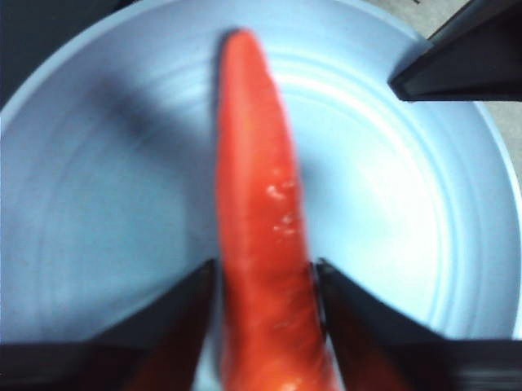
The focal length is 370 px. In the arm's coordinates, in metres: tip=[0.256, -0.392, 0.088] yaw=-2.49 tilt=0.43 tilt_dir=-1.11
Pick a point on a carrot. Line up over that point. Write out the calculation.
Carrot: at (261, 213)
Spot straight below the gripper: (266, 270)
Error right in the picture ≈ -0.003 m
Error up in the picture ≈ 0.020 m
Picture right, in the arm's axes = (cos(yaw), sin(yaw)) = (cos(-2.49), sin(-2.49)) = (-0.795, -0.606)
Picture up, in the arm's axes = (-sin(yaw), cos(yaw)) = (0.606, -0.795)
Move = error right × picture right + error up × picture up = -0.003 × (-0.795, -0.606) + 0.020 × (0.606, -0.795) = (0.015, -0.014) m
Target = tip + move = (0.256, -0.392) + (0.015, -0.014) = (0.271, -0.406) m
Distance to move = √(0.015² + (-0.014)²) = 0.021 m
Lined up to begin with (within 0.02 m)? 0.021 ≥ 0.02, so no
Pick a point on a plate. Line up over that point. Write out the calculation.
Plate: at (98, 204)
Spot straight below the gripper: (266, 270)
Error right in the picture ≈ -0.061 m
Error up in the picture ≈ 0.024 m
Picture right, in the arm's axes = (cos(yaw), sin(yaw)) = (cos(-2.49), sin(-2.49)) = (-0.795, -0.606)
Picture up, in the arm's axes = (-sin(yaw), cos(yaw)) = (0.606, -0.795)
Move = error right × picture right + error up × picture up = -0.061 × (-0.795, -0.606) + 0.024 × (0.606, -0.795) = (0.063, 0.018) m
Target = tip + move = (0.256, -0.392) + (0.063, 0.018) = (0.319, -0.374) m
Distance to move = √(0.063² + 0.018²) = 0.066 m
Lined up to begin with (within 0.02 m)? 0.066 ≥ 0.02, so no
